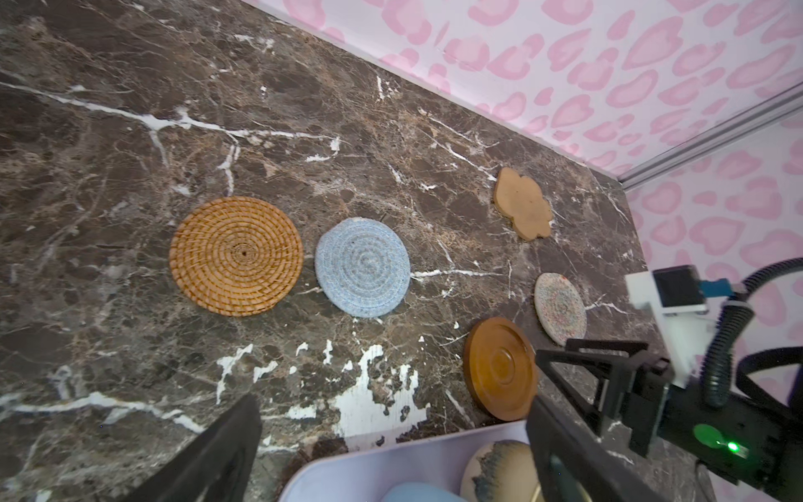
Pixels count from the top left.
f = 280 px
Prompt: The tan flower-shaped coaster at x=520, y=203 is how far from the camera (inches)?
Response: 18.0in.

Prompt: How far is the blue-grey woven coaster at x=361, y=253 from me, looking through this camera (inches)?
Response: 12.1in.

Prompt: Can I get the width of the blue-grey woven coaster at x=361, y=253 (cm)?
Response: 10.5cm.

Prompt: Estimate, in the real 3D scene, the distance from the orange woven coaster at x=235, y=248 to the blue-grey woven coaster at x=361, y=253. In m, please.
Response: 0.120m.

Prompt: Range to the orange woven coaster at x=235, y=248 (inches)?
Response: 10.1in.

